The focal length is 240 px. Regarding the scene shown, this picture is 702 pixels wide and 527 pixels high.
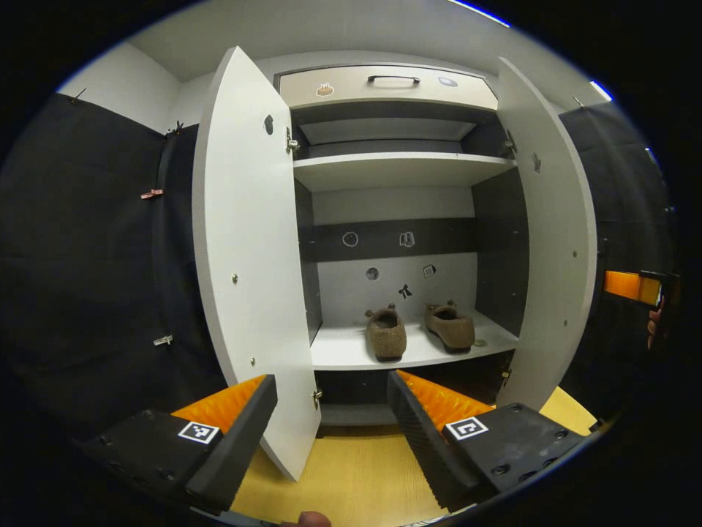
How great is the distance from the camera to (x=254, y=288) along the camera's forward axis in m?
0.228

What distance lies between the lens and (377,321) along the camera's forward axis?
1.790 feet

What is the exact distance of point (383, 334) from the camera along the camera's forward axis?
0.430m

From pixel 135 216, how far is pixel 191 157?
1.285 ft

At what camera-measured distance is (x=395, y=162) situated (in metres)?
0.438

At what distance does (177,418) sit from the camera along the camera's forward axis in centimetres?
5.9

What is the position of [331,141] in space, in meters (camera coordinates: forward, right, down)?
(0.639, -0.052, -0.433)

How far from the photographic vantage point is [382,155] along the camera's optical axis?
0.414m

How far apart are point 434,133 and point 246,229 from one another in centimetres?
67.7

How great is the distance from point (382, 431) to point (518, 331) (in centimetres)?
46.3

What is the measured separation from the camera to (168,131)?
717 mm

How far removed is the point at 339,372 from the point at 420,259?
467mm

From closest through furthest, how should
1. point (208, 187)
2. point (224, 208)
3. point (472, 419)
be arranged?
1. point (472, 419)
2. point (208, 187)
3. point (224, 208)

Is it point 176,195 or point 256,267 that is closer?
point 256,267

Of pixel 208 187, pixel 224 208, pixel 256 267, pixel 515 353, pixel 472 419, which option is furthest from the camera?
pixel 515 353

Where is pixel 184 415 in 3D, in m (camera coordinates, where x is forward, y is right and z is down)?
(0.064, -0.074, 0.081)

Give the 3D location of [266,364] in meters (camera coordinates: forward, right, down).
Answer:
(0.231, -0.094, 0.131)

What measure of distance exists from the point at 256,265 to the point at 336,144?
0.585 meters

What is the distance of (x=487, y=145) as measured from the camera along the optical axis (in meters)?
0.475

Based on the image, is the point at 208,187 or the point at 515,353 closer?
the point at 208,187

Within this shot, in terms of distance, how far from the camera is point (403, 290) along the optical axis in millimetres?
685

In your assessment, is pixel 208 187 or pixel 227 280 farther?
pixel 227 280

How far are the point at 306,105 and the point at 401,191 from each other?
38.8cm
